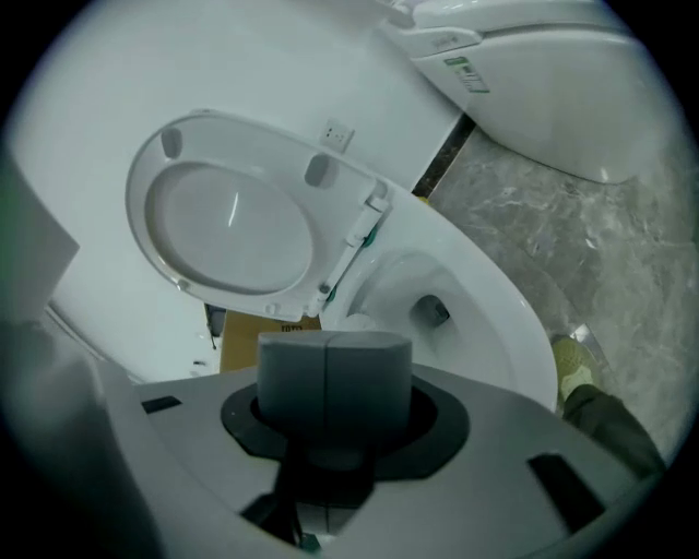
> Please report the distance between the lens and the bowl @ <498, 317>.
The bowl @ <498, 317> has a depth from the camera of 117 millimeters.
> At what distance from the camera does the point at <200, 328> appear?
The point at <200, 328> has a depth from the camera of 697 millimeters.
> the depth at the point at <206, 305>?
The distance between the lens and the point at <206, 305> is 455 millimeters.
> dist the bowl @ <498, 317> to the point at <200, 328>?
The distance of the bowl @ <498, 317> from the point at <200, 328> is about 1137 millimeters.
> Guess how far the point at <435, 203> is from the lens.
The camera's distance to the point at <435, 203> comes out to 596 millimeters.
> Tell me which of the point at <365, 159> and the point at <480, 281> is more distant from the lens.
As for the point at <365, 159> and the point at <480, 281>, the farther away is the point at <365, 159>.
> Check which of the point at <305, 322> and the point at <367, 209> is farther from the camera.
Of the point at <305, 322> and the point at <367, 209>, the one with the larger depth is the point at <305, 322>.
